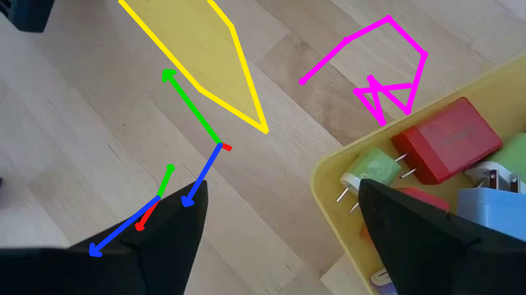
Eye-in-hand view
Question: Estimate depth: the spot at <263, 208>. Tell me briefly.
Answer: 8.9 inches or so.

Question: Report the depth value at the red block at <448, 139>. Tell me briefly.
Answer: Maybe 7.6 inches.

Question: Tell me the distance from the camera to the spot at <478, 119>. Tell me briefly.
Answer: Looks like 7.6 inches.

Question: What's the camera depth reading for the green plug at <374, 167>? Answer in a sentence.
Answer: The green plug at <374, 167> sits about 7.6 inches away.

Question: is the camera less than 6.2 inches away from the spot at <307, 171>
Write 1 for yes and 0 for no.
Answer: 0

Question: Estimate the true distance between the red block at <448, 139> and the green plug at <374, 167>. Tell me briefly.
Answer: Roughly 2.3 inches.

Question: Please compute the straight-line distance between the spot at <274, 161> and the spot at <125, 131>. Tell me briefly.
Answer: Close to 5.7 inches.

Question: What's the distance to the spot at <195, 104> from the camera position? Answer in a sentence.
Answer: I'd say 9.8 inches.

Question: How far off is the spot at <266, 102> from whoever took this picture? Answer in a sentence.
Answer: It's 9.5 inches away.

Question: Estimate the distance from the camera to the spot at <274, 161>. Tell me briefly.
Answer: Approximately 9.2 inches.

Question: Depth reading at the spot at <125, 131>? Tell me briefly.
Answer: Around 9.9 inches.

